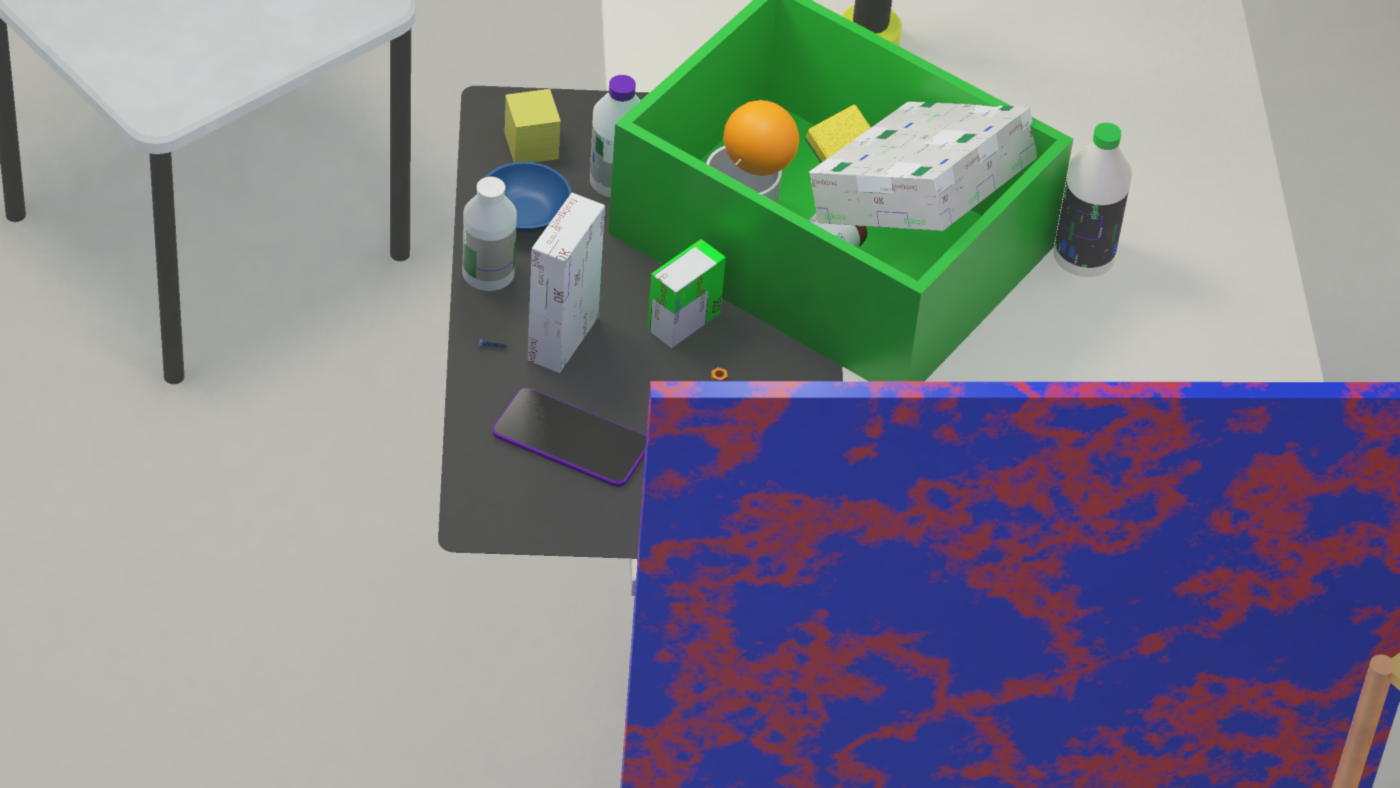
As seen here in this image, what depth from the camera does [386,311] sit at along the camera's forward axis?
528.2cm

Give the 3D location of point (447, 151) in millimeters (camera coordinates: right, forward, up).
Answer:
(-360, 5497, 346)

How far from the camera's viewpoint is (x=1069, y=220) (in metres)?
4.254

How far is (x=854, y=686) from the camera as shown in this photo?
387.5cm

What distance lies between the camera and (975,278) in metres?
4.154

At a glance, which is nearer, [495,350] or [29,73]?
[495,350]

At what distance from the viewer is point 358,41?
16.309ft

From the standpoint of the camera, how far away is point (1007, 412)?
357.6cm

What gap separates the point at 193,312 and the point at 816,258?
55.74 inches

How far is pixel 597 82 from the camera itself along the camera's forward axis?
5.610 m

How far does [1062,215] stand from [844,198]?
28.8cm

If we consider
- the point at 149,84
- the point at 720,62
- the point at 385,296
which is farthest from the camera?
the point at 385,296

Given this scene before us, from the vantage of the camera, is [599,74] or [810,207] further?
[599,74]

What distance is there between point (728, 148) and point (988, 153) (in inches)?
11.15

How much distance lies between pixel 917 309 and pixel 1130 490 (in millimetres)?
459

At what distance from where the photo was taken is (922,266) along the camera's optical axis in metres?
4.291

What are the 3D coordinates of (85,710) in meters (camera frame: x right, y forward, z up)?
(-0.765, 4.800, -0.394)
